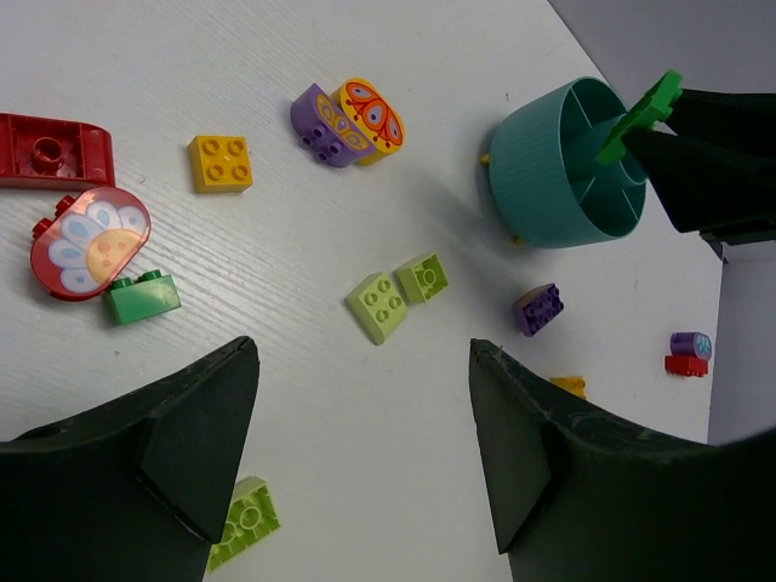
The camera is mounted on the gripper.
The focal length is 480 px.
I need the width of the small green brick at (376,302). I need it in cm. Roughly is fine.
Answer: Looks like 4 centimetres.
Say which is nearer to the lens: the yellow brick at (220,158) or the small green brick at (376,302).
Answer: Should be the yellow brick.
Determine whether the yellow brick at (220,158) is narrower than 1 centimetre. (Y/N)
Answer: N.
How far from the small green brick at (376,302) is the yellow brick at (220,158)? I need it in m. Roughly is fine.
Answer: It's about 0.15 metres.
